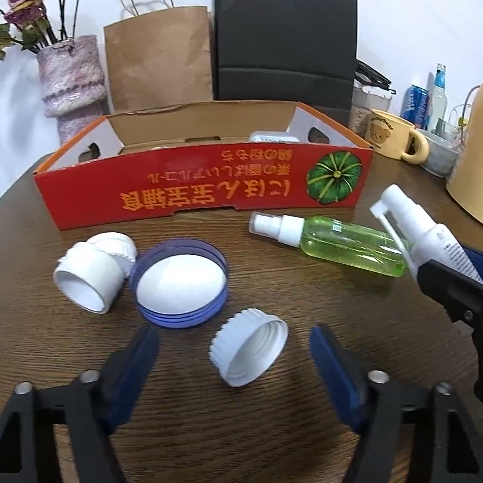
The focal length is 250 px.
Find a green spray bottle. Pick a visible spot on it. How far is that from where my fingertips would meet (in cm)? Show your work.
Where the fingertips would meet: at (233, 324), depth ≈ 13.1 cm
Green spray bottle: at (324, 238), depth ≈ 17.3 cm
Ahead = object depth − fingertip depth = 17.3 − 13.1 = 4.2 cm
Right of the fingertips ≈ 6.6 cm
Down from the fingertips ≈ -4.9 cm
Total distance = √(ahead² + right² + down²) = √(4.2² + 6.6² + (-4.9)²) = 9.2 cm
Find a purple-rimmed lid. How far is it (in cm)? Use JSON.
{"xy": [179, 281], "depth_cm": 17.3}
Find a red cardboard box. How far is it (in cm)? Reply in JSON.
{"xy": [156, 163], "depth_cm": 18.6}
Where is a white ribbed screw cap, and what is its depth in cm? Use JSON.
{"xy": [243, 338], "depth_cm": 10.0}
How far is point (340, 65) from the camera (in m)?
0.322
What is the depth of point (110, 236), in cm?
15.3
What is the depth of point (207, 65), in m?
0.354
